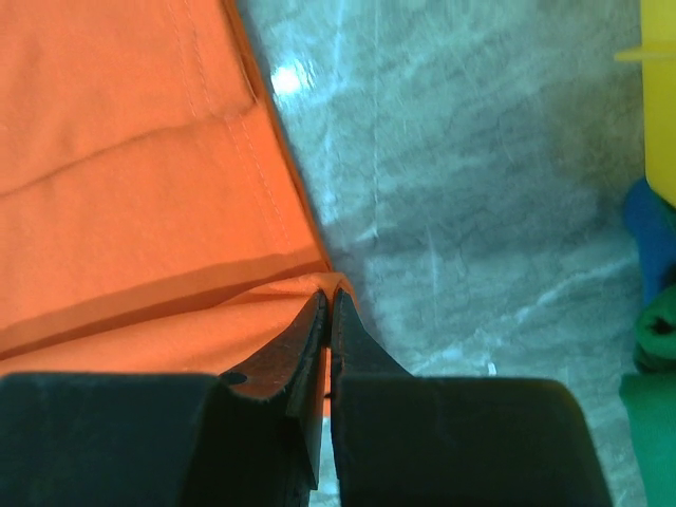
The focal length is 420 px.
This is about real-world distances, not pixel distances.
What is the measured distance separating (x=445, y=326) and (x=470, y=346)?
15mm

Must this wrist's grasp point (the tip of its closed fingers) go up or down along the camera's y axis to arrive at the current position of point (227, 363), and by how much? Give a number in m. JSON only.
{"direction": "down", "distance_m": 0.034}

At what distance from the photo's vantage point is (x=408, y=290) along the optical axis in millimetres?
176

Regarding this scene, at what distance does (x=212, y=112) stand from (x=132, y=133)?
4.1 cm

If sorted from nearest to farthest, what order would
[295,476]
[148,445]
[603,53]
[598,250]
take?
[148,445]
[295,476]
[603,53]
[598,250]

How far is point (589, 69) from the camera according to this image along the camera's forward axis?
13.2 cm

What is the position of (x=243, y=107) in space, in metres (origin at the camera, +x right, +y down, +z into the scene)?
(-0.036, -0.050, 0.144)

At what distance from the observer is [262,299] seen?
0.181 metres

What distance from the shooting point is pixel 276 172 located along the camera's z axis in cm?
15.9

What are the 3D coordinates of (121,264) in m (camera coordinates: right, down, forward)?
(-0.103, 0.006, 0.190)

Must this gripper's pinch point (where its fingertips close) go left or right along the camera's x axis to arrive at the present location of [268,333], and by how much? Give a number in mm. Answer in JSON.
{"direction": "left", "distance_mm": 29}

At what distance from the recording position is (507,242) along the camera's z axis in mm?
160

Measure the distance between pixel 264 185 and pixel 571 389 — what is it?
16.1 centimetres

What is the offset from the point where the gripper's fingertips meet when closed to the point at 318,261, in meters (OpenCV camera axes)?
(-0.006, -0.014, 0.022)

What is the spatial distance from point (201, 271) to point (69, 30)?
0.339ft

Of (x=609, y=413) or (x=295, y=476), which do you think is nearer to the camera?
(x=295, y=476)

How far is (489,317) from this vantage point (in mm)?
175

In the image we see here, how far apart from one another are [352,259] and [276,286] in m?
0.034

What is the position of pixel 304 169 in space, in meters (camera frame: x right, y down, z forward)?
(-0.016, -0.032, 0.161)

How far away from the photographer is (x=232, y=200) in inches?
6.60

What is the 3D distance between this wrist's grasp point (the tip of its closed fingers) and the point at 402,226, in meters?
0.042

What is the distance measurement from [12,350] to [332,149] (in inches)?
8.15

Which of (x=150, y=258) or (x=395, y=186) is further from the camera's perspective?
(x=150, y=258)

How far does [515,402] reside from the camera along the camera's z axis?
0.032m

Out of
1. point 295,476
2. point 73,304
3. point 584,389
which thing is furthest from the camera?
point 73,304

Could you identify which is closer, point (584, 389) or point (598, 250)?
point (598, 250)

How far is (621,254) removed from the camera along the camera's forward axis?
0.155m
